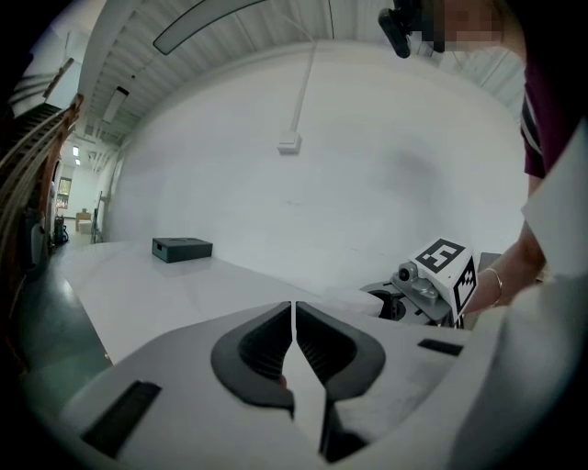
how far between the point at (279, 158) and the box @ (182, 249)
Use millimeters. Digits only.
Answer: 572
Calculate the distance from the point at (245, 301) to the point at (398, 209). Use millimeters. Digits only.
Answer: 610
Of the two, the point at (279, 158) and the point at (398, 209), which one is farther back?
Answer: point at (279, 158)
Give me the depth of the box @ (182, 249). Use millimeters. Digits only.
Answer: 485
